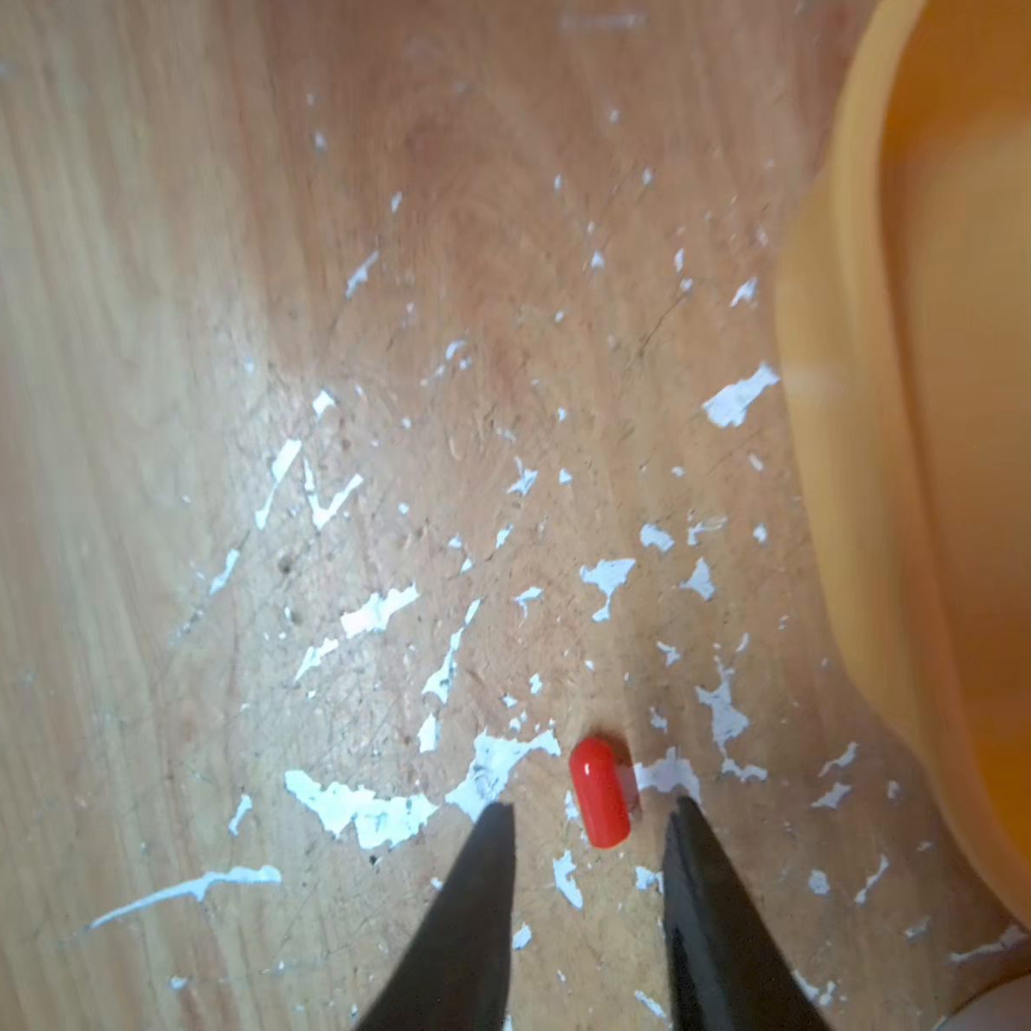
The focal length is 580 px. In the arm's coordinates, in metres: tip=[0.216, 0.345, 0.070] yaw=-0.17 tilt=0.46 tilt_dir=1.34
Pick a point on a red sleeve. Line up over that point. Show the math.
Red sleeve: at (598, 791)
Going straight down, the gripper lands at: (588, 709)
Offset right in the image ~ 0.003 m
Offset up in the image ~ -0.017 m
Image right, in the arm's axes = (cos(yaw), sin(yaw)) = (cos(-0.17), sin(-0.17)) = (0.986, -0.169)
Image up, in the arm's axes = (-sin(yaw), cos(yaw)) = (0.169, 0.986)
Move = offset right * image right + offset up * image up = 0.003 * (0.986, -0.169) + (-0.017) * (0.169, 0.986) = (0.000, -0.017) m
Goal = tip + move = (0.216, 0.345) + (0.000, -0.017) = (0.216, 0.328) m
Distance to move = sqrt(0.000**2 + (-0.017)**2) = 0.017 m
Already lined up (within 0.02 m)? 0.017 < 0.02, so yes
